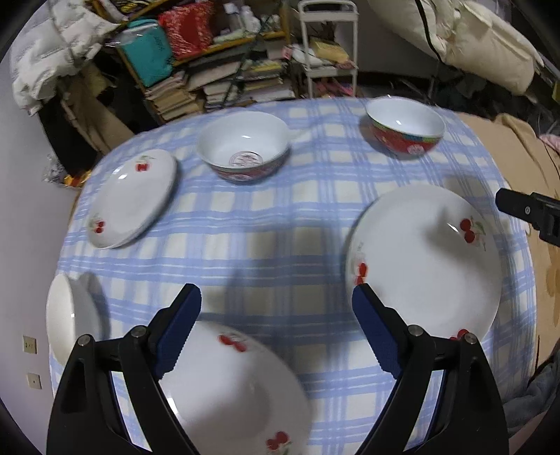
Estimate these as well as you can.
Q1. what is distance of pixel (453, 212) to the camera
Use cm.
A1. Around 18.6 cm

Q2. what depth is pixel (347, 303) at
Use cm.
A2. Around 18.9 cm

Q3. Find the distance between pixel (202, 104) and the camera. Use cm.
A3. Around 87.5 cm

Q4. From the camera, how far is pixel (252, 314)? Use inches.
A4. Around 7.8 in

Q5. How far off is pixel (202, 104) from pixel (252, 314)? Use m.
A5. Around 1.014 m

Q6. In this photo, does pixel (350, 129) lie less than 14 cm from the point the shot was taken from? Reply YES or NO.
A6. NO

